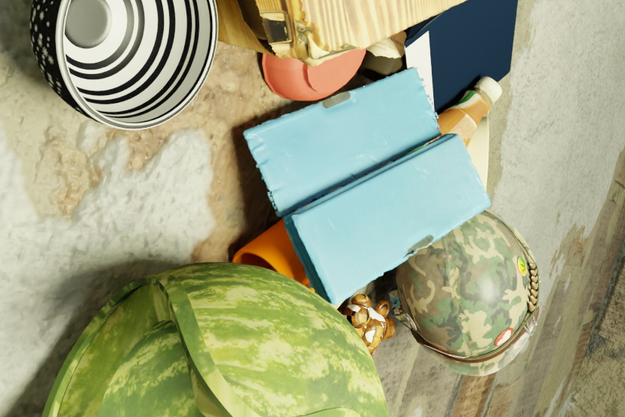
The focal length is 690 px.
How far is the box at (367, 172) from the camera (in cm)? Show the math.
Edge pixels: (283, 220), (463, 136)
Real size: about 19.2 cm
Size in pixels = sqrt((463 - 283)^2 + (220 - 136)^2) = 199 px
Distance from the camera = focal length * real size / size in pixels = 690 * 19.2 / 199 = 66.6 cm
